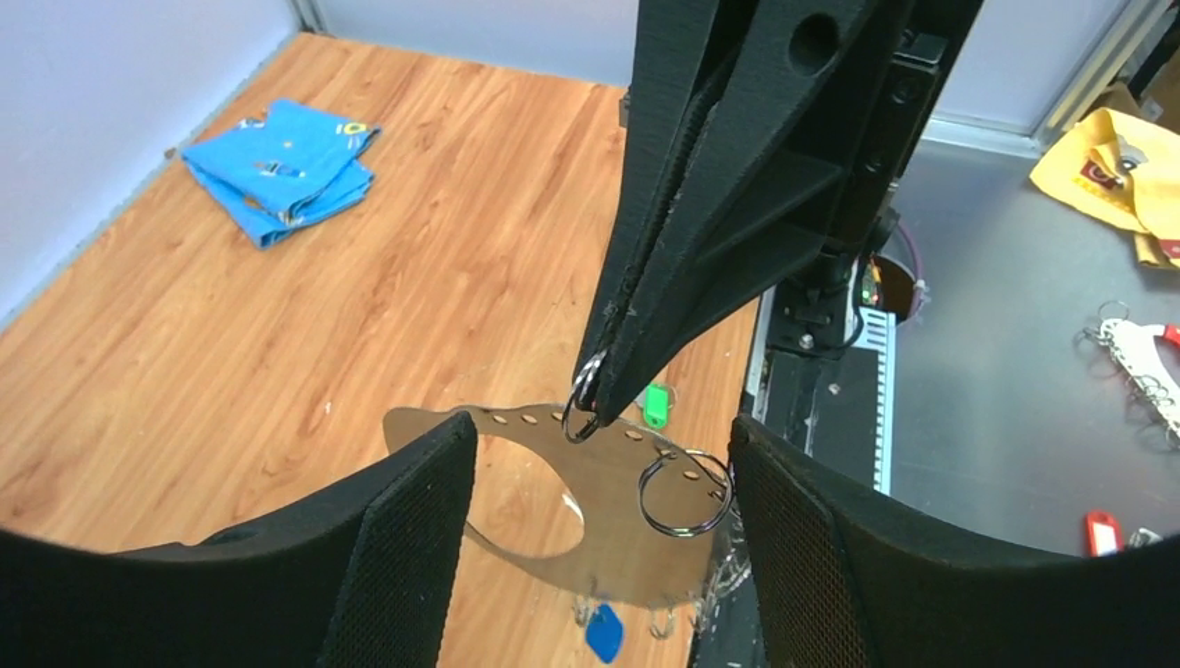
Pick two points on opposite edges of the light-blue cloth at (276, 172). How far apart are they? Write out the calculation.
Real span ≈ 18.7 cm
Edge pixels: (221, 203), (366, 125)
Span in pixels = √((366 - 221)² + (203 - 125)²) = 165 px
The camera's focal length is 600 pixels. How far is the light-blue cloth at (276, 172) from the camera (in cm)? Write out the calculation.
Depth = focal length × real span / span in pixels = 600 × 18.7 / 165 = 68.0 cm
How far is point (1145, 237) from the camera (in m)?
0.634
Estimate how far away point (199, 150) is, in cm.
69.0
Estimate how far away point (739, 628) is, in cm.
44.1
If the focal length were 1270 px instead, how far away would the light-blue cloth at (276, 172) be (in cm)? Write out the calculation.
Depth = focal length × real span / span in pixels = 1270 × 18.7 / 165 = 143.9 cm
